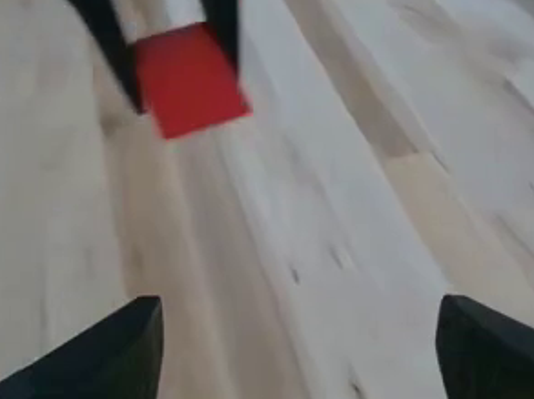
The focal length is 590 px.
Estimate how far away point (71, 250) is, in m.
0.35
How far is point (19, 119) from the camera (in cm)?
42.7
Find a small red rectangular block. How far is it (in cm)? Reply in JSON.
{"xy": [192, 93], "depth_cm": 19.4}
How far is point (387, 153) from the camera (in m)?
0.40
